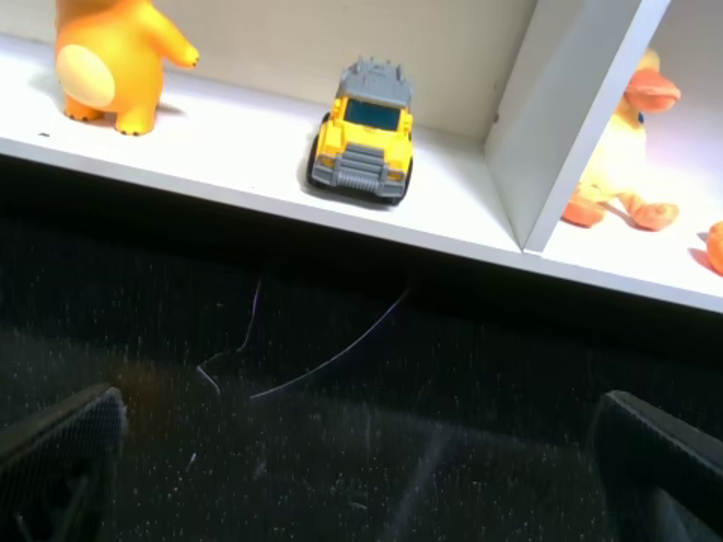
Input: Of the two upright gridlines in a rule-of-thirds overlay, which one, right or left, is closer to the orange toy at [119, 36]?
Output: left
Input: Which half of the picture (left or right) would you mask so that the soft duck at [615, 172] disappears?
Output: right
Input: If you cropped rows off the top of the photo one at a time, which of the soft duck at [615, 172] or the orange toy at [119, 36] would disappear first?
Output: the orange toy
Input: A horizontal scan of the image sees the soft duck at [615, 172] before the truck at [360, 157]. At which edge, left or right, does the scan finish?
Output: left
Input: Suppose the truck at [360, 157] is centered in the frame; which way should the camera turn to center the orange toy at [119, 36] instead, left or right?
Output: left
